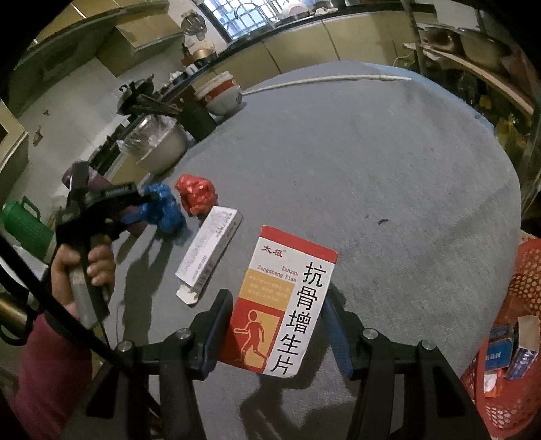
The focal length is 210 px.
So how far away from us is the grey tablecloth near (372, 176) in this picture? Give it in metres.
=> It's 0.188m away.
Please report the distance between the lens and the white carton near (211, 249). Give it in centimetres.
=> Estimated at 22.2cm.
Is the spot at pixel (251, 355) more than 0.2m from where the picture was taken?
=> no
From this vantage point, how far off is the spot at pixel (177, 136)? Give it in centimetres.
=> Roughly 45.6cm from the viewpoint.
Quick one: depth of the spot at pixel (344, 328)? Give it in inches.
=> I'd say 3.2in.
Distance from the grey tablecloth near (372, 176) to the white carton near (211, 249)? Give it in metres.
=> Best guess: 0.187m.
